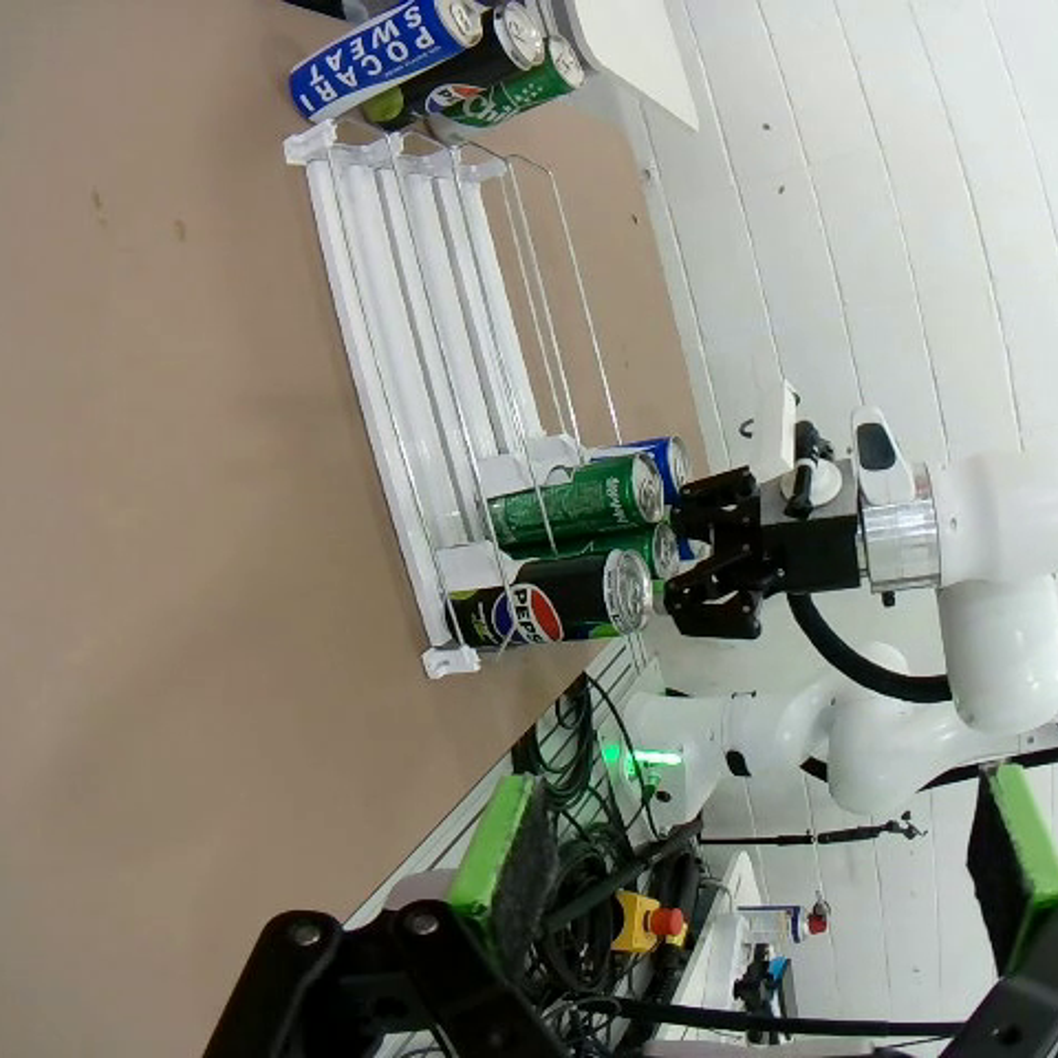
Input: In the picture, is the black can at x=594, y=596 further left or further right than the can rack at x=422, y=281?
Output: right
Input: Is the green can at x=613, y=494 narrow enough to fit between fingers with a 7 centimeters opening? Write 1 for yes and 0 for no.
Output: 1
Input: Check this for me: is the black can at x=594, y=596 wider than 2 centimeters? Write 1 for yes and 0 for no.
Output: 1
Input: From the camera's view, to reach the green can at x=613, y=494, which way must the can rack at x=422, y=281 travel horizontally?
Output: right
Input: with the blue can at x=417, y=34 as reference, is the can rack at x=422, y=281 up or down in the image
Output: down
